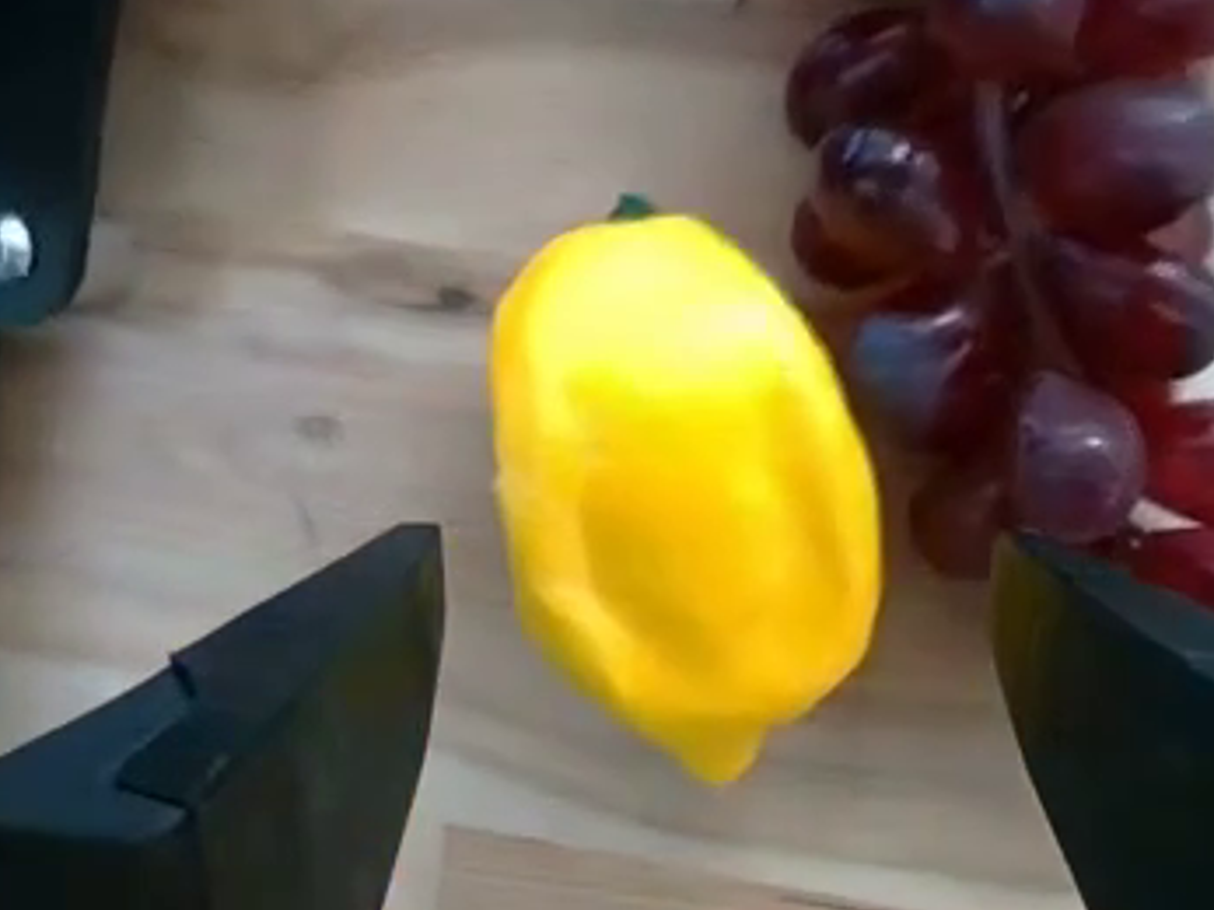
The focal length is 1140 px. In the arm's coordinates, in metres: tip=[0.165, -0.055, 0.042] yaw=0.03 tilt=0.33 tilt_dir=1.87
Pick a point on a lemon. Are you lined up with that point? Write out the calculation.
Lemon: at (687, 488)
Where the gripper would land: (739, 549)
Error right in the picture ≈ -0.006 m
Error up in the picture ≈ 0.007 m
Picture right, in the arm's axes = (cos(yaw), sin(yaw)) = (cos(0.03), sin(0.03)) = (1.000, 0.030)
Picture up, in the arm's axes = (-sin(yaw), cos(yaw)) = (-0.030, 1.000)
Move = error right × picture right + error up × picture up = -0.006 × (1.000, 0.030) + 0.007 × (-0.030, 1.000) = (-0.006, 0.007) m
New position = tip + move = (0.165, -0.055) + (-0.006, 0.007) = (0.159, -0.048) m
Distance to move = √((-0.006)² + 0.007²) = 0.009 m
Lined up (within 0.02 m)? 0.009 < 0.02, so yes
